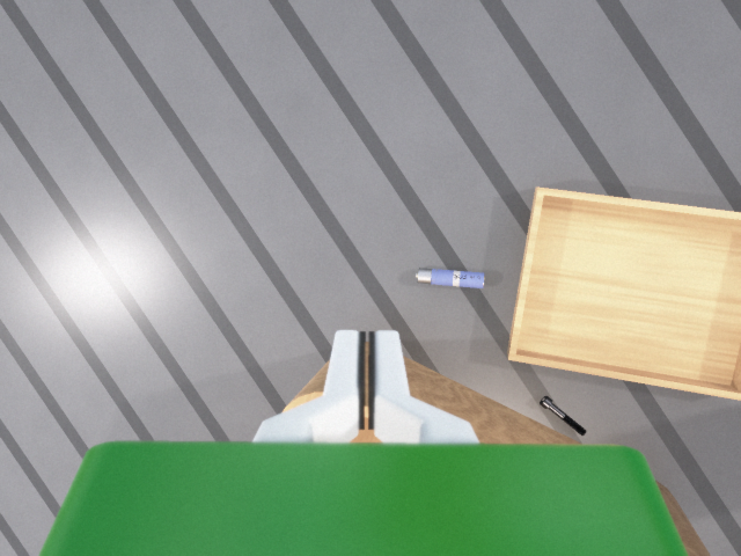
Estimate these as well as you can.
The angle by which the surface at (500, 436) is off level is 90 deg.
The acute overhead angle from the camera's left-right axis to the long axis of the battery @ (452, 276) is 3 deg.
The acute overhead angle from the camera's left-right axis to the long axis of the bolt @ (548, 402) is 38 deg.
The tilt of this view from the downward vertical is 14 deg.
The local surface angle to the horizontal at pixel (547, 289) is 0 deg.
